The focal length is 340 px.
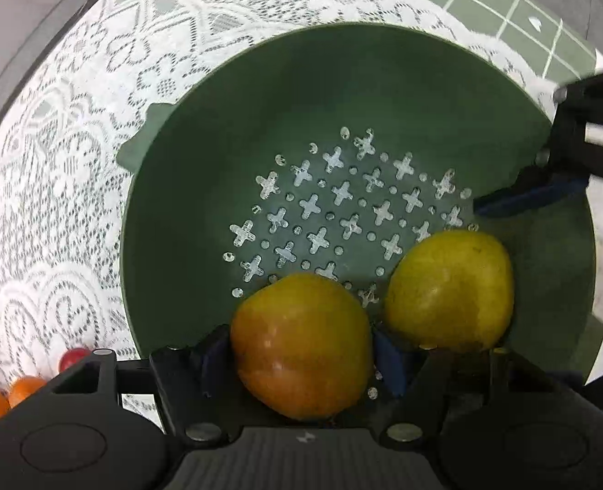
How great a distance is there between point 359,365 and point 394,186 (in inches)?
4.61

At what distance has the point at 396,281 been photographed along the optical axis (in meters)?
0.149

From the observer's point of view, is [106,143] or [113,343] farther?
[106,143]

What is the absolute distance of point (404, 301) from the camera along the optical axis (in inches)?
5.58

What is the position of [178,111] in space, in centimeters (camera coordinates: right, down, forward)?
(-5.0, -5.5, 12.6)

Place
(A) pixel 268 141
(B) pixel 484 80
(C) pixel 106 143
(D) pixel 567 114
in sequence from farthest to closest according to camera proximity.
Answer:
(C) pixel 106 143 → (A) pixel 268 141 → (B) pixel 484 80 → (D) pixel 567 114

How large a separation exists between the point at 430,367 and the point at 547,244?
10.3cm

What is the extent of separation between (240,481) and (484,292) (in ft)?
0.406

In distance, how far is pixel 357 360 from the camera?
0.123 metres

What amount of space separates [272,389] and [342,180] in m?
0.129

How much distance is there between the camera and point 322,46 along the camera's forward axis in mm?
138

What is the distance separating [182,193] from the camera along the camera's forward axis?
0.488ft

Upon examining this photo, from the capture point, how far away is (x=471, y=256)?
135 mm

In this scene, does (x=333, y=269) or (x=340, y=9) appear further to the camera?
(x=340, y=9)

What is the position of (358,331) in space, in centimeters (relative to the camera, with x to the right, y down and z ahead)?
(2.2, 3.3, 12.8)

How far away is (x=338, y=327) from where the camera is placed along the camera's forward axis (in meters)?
0.123

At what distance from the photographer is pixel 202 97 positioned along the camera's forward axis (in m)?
0.131

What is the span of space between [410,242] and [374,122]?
74 millimetres

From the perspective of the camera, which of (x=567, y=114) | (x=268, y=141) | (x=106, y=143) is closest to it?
(x=567, y=114)

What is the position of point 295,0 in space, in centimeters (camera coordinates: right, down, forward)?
(-0.5, -19.9, 22.7)

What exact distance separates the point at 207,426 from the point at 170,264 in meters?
0.098

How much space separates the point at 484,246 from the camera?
138mm

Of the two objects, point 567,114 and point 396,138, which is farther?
point 396,138
